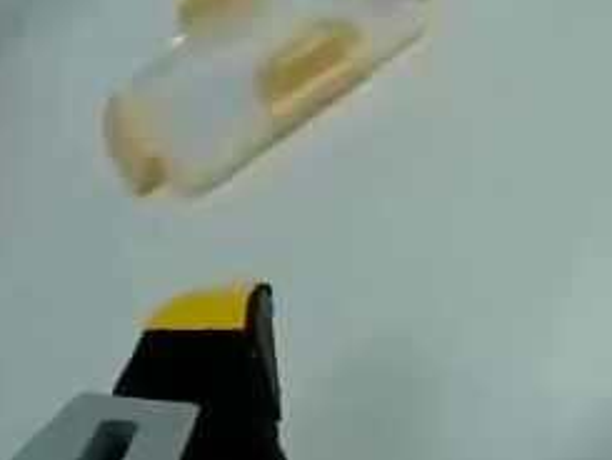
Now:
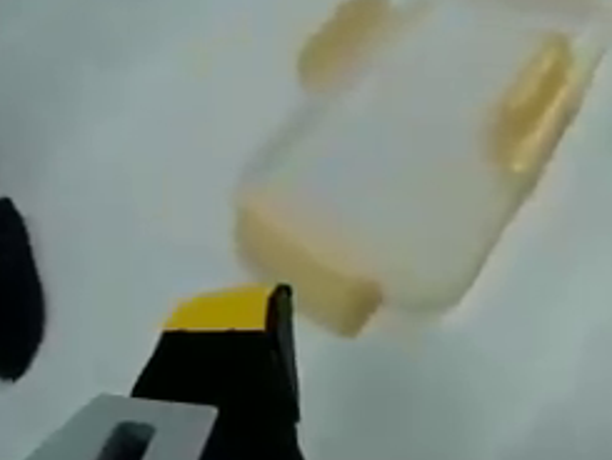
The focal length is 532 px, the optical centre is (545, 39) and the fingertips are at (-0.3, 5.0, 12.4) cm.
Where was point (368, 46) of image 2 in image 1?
[236, 9]
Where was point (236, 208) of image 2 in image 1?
[109, 98]
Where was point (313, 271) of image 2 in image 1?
[132, 147]
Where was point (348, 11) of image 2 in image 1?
out of view
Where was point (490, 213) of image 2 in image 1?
[250, 139]
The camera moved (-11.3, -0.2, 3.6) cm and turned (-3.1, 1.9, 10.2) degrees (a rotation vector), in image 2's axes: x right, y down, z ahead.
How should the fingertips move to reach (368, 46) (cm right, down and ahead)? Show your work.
In image 1: (236, 9)
Lens distortion: too large to triangulate
Depth by eye ≈ 23.8 cm
Right of the camera ≈ -8.2 cm
Down from the camera ≈ 0.3 cm
Offset = (right, down, depth) − fingertips = (-8.2, 0.3, 23.8) − (-0.3, 5.0, 12.4) = (-7.9, -4.7, 11.4) cm
Between the fingers? no
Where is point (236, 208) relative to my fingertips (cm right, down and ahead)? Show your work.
In image 1: (109, 98)
Lens distortion: too large to triangulate
Depth by eye ≈ 18.4 cm
Right of the camera ≈ -12.7 cm
Down from the camera ≈ 7.0 cm
Offset = (right, down, depth) − fingertips = (-12.7, 7.0, 18.4) − (-0.3, 5.0, 12.4) = (-12.4, 2.0, 6.0) cm
Between the fingers? no
